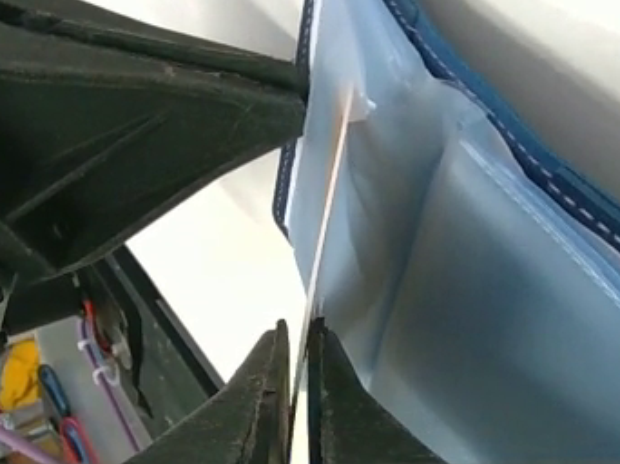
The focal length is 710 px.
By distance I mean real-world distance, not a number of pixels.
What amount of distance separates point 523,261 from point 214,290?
20.7cm

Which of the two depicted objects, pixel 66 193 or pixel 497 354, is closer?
pixel 497 354

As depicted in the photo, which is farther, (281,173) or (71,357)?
(71,357)

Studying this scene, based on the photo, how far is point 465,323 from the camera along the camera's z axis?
0.445 ft

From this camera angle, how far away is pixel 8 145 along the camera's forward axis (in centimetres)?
17.2

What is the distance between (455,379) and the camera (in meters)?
0.143

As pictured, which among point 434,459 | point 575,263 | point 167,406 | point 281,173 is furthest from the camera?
point 167,406

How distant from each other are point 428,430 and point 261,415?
0.223 ft

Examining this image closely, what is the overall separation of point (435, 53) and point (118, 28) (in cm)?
8.2

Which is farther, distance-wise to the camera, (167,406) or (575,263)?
(167,406)

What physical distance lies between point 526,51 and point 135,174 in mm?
104

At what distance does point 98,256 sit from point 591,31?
136 mm

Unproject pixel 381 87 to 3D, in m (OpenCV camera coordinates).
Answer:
(0.014, -0.029, 0.144)

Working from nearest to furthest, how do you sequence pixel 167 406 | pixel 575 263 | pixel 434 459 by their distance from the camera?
pixel 434 459
pixel 575 263
pixel 167 406

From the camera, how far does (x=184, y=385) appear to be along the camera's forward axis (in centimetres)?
39.9

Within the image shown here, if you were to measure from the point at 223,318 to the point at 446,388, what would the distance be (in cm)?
17.3

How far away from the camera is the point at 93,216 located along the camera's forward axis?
19.2 centimetres

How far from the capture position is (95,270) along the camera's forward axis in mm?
466

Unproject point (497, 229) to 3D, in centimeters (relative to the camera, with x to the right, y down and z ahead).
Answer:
(3.2, 0.0, 12.0)

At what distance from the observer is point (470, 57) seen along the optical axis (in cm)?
14.3

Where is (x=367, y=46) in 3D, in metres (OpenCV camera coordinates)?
(0.012, -0.038, 0.147)

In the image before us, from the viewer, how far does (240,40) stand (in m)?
0.225

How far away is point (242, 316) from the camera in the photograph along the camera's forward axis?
290 millimetres
